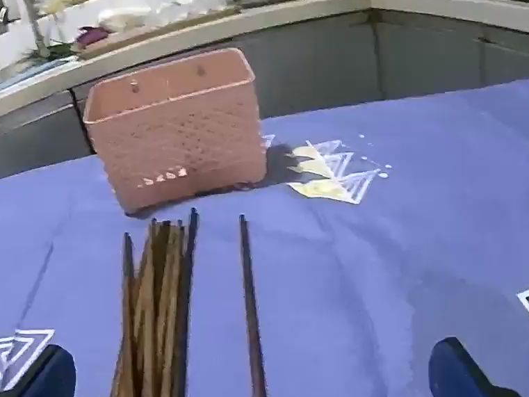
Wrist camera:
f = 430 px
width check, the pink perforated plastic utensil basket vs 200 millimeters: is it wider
No.

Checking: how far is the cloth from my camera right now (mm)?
Around 328 millimeters.

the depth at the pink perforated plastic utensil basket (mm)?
Around 381 millimeters.

